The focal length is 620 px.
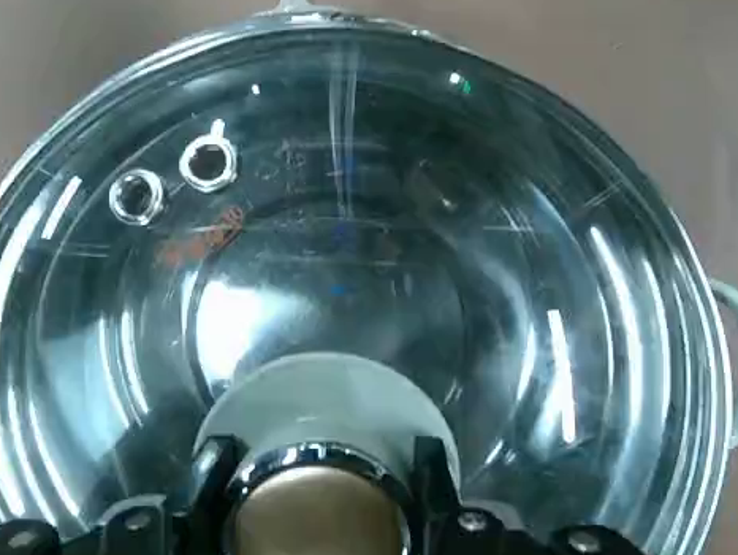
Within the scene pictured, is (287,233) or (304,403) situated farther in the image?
(287,233)

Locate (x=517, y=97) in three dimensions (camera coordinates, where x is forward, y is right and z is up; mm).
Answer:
(196, 47, 58)

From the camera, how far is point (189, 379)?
0.246 metres

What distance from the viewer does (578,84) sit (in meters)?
0.315

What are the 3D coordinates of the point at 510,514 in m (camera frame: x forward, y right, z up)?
(0.123, 0.028, -0.047)

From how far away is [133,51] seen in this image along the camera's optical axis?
1.009 feet

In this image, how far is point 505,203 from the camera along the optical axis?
0.220 m

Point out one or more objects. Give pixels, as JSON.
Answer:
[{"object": "glass lid", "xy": [327, 227]}]

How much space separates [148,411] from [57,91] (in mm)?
181

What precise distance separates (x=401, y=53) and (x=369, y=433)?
0.392 ft

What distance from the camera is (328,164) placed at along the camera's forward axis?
22.4cm

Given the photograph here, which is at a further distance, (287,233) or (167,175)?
(287,233)

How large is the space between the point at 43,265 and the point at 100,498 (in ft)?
0.276

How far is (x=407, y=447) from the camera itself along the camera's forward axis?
0.473 feet

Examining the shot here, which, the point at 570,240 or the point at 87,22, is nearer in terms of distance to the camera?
the point at 570,240

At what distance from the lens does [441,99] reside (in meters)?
0.204

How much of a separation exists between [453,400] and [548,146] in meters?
0.105

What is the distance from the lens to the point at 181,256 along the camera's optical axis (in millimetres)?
232
